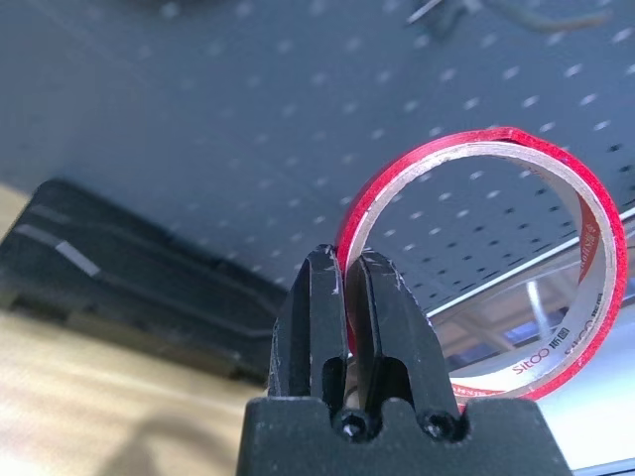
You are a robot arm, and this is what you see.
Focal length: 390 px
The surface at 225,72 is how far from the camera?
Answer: About 0.210 m
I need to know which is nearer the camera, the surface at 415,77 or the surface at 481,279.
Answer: The surface at 415,77
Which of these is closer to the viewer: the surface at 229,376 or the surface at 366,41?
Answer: The surface at 366,41
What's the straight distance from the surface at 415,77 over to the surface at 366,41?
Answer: About 0.036 m
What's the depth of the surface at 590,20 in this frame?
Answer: About 0.207 m
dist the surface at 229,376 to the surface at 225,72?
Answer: About 0.203 m
